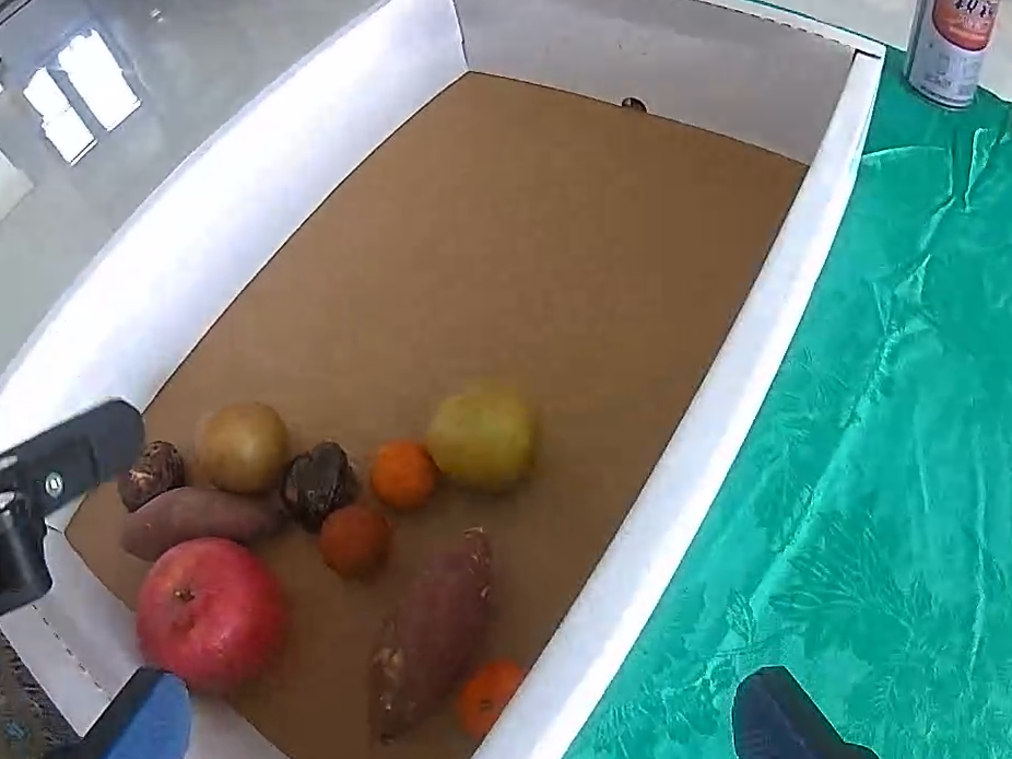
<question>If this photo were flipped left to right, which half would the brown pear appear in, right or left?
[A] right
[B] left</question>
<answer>[A]</answer>
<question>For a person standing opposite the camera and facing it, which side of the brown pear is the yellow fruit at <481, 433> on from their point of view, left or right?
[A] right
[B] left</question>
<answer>[B]</answer>
